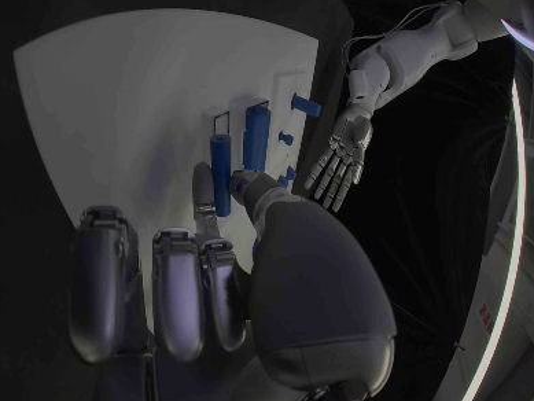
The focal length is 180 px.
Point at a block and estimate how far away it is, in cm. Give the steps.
Position in the image: (256, 132)
Endpoints: (243, 135), (268, 137)
Apparent size = sqrt((268 - 243)^2 + (137 - 135)^2) = 25 px
Actual size ≈ 2.4 cm
Depth = focal length * actual size / apparent size = 180 * 2.4 / 25 = 17.3 cm
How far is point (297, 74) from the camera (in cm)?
23.9
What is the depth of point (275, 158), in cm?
28.6
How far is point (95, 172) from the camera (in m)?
0.086
